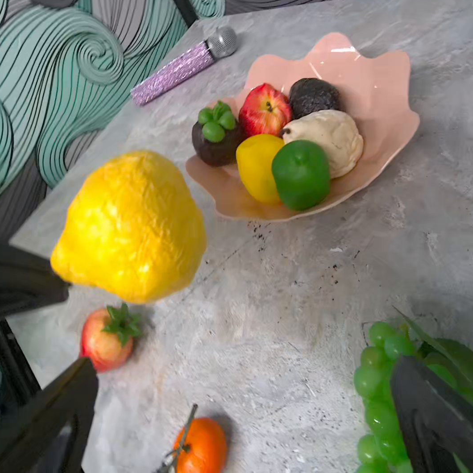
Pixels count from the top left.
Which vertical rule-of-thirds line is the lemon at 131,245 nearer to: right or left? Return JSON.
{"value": "left"}

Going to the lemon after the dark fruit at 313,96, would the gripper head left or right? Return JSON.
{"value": "left"}

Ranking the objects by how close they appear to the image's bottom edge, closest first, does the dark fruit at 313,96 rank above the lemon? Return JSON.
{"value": "no"}

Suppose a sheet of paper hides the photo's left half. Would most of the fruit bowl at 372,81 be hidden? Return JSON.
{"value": "no"}

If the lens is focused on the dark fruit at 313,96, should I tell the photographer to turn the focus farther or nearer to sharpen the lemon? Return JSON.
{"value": "nearer"}

